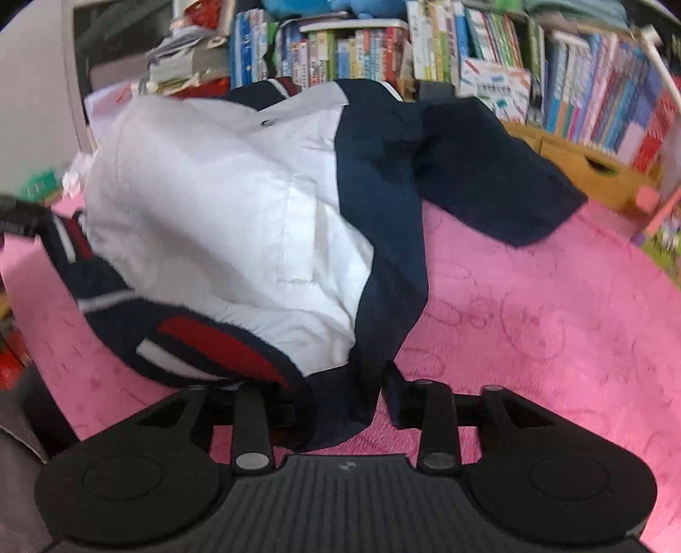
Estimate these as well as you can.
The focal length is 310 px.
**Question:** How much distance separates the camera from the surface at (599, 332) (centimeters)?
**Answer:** 20.2 centimeters

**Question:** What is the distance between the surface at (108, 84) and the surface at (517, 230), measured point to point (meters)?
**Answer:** 0.977 meters

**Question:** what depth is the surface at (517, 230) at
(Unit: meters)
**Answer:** 0.283 meters

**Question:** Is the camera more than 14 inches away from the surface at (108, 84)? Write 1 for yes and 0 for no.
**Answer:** 1

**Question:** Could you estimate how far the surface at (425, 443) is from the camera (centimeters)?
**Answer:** 6.3 centimeters

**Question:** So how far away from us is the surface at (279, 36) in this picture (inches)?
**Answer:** 18.6 inches

